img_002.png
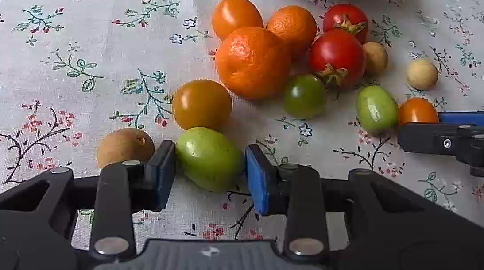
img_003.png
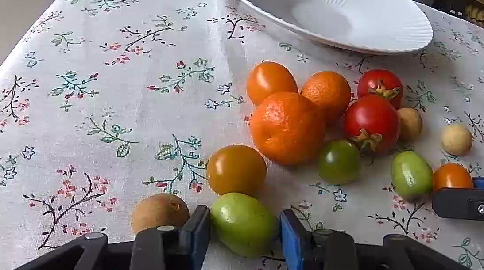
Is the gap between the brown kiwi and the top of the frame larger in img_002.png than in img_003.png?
no
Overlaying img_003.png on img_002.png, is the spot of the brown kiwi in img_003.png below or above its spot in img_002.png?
below
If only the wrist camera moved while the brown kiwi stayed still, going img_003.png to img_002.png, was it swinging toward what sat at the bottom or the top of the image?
the bottom
